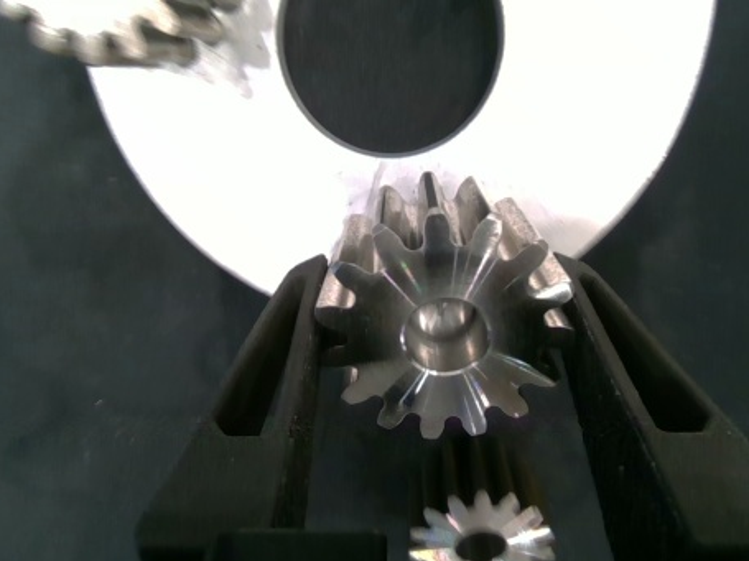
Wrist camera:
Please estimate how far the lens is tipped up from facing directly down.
21 deg.

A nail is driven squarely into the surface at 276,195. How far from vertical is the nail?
3 deg.

